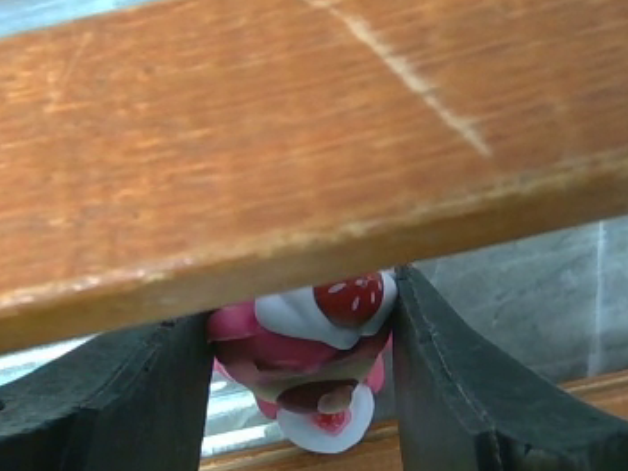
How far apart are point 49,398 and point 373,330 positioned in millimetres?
47

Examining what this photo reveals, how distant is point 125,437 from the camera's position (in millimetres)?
62

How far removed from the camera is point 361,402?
5.47 inches

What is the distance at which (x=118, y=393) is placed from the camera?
0.08m

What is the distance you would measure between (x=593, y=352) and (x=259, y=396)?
3.93 inches

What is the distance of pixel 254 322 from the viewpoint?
0.381 feet

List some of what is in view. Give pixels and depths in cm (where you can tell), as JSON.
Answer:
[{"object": "pink toy", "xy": [323, 389], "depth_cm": 12.9}, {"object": "wooden shelf rail", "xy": [280, 131]}]

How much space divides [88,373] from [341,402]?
0.185 feet

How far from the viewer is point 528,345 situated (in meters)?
0.19

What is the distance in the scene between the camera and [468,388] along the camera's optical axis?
83 mm

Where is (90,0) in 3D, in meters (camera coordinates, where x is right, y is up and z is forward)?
(-0.071, 0.075, 0.220)

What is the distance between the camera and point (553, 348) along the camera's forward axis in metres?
0.19

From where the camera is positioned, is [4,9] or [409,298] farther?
[4,9]

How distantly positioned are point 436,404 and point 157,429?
0.099 feet

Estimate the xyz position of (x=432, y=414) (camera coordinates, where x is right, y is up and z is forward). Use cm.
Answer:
(1.3, -1.9, 7.5)

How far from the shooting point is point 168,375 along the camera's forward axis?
0.09m
